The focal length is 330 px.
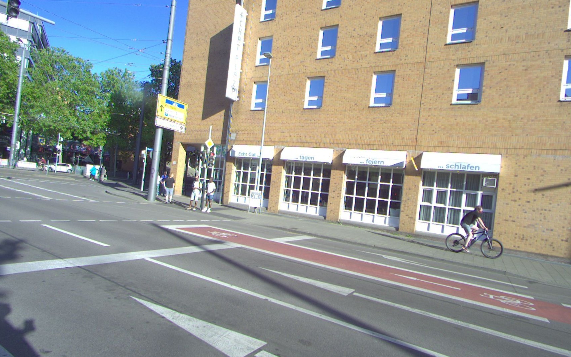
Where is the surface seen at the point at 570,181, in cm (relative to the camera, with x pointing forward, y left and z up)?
(1307, -1118, -11)

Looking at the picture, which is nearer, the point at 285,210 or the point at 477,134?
the point at 477,134

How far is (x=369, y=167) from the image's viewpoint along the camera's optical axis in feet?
56.9

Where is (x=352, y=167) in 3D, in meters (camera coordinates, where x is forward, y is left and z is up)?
(18.20, -3.69, 0.58)

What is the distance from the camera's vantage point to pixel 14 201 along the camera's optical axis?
39.1 ft

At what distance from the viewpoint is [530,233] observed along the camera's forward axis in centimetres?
1354

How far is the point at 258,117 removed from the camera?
21.0 m

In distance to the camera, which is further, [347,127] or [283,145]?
[283,145]

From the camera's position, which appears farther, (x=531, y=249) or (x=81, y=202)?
(x=81, y=202)

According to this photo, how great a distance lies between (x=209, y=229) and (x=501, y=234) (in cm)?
1210

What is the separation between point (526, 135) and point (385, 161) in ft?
18.8

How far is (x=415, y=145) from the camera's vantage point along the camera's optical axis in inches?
633

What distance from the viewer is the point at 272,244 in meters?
9.71

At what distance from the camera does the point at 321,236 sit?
13.1m

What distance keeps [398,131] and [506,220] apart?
600cm

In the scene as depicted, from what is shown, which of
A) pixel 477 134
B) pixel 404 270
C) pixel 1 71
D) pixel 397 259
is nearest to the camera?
pixel 404 270

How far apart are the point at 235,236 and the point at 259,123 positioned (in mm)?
11615

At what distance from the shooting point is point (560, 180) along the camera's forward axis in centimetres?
1323

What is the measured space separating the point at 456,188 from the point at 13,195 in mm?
19477

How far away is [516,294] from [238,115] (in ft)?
58.7

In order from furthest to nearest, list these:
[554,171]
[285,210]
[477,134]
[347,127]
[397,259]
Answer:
[285,210] > [347,127] > [477,134] > [554,171] > [397,259]

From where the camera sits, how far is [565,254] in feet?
42.4

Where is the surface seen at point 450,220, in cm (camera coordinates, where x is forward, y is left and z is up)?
(1534, -765, -186)
